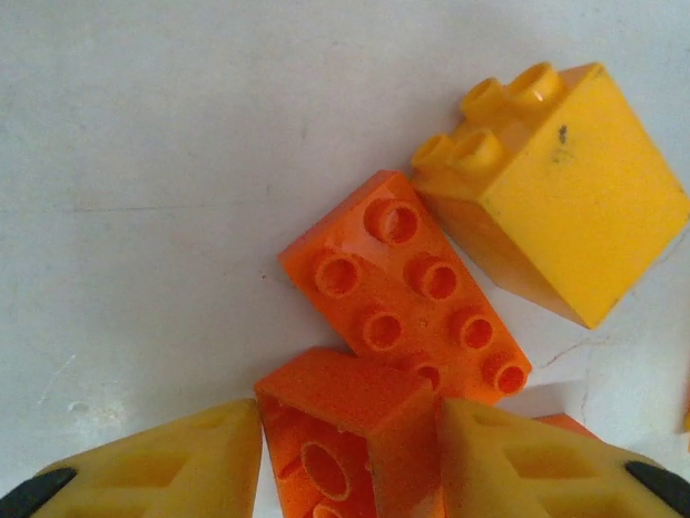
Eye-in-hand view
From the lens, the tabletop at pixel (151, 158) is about 8.5 centimeters away.
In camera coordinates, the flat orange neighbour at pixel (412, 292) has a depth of 9.6 centimeters.
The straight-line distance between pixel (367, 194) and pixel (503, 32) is 5.1 centimeters.
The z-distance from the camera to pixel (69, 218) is 8.4 centimeters.
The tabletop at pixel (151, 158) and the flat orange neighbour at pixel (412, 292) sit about 6.0 centimeters from each other.
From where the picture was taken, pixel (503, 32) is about 9.9 centimeters away.
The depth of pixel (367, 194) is 8.9 centimeters.
